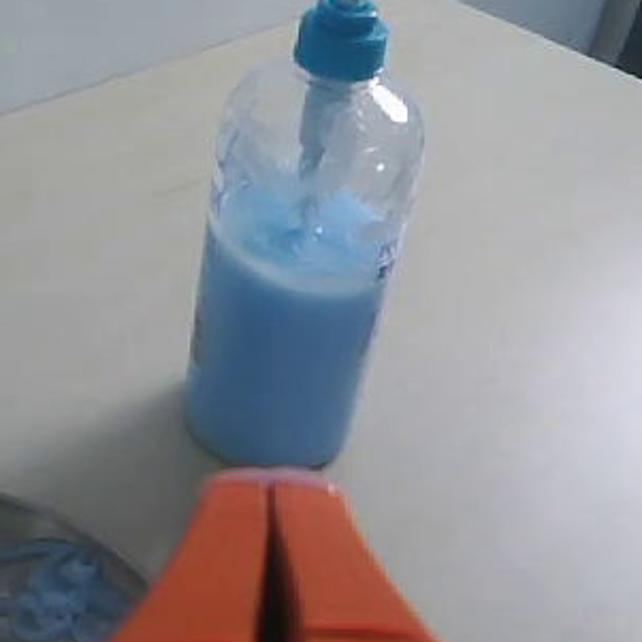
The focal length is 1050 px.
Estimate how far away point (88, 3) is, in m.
0.754
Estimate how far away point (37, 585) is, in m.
0.437
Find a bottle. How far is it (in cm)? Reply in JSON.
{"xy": [321, 135], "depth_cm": 39.2}
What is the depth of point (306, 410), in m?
0.480
